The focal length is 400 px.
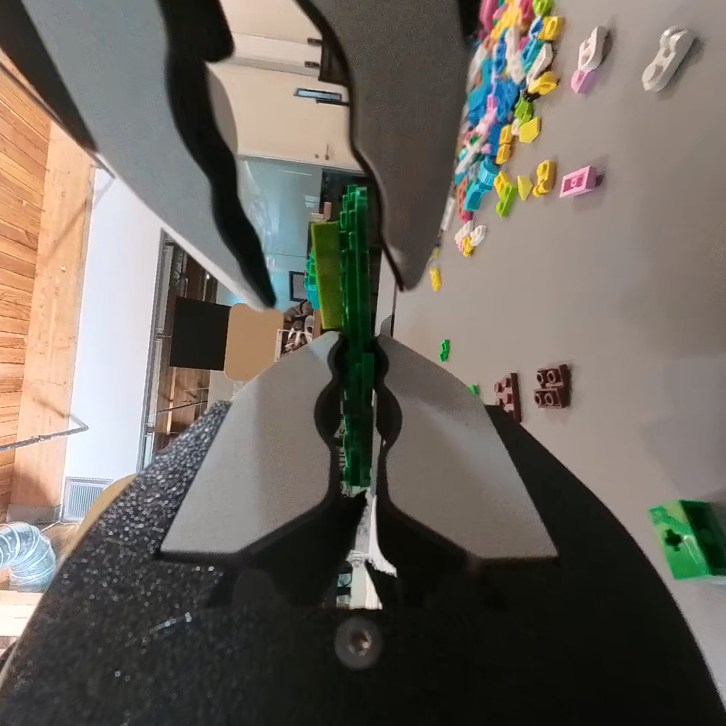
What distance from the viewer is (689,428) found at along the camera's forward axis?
0.337 feet

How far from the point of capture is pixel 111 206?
3750 millimetres

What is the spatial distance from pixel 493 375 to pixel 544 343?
0.159ft

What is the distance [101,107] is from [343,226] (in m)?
0.06

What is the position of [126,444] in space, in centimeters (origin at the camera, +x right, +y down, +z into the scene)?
(-225.2, 76.8, 371.1)

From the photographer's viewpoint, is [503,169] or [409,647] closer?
[409,647]

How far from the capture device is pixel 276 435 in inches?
3.36

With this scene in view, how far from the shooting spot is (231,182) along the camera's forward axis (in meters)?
0.10

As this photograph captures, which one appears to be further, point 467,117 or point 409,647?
point 467,117

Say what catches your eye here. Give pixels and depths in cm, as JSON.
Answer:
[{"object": "green build", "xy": [354, 303], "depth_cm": 11.0}]

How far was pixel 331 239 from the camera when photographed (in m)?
0.12

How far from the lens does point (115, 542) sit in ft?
0.21

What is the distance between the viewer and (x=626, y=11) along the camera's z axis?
141 millimetres

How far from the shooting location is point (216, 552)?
0.206 ft

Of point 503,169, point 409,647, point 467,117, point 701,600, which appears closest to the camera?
point 409,647

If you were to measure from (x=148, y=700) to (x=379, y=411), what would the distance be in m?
0.07

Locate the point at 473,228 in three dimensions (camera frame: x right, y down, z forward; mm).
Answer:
(73, -89, 267)
